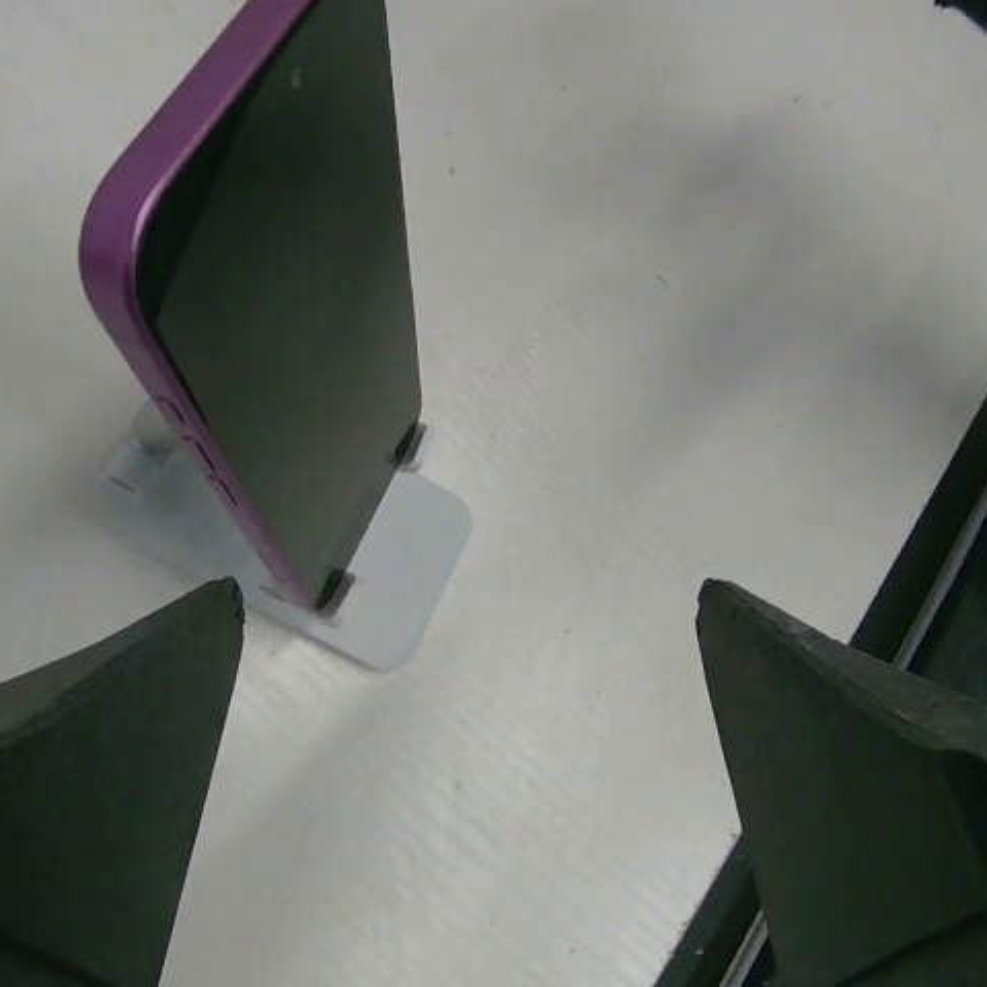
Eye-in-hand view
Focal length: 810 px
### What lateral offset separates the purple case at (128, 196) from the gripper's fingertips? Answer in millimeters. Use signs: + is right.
-40

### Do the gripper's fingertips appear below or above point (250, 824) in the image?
above

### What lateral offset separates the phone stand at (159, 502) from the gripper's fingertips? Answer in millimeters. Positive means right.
-97

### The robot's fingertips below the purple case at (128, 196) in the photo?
yes

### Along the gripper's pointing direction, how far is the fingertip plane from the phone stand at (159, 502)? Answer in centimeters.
8

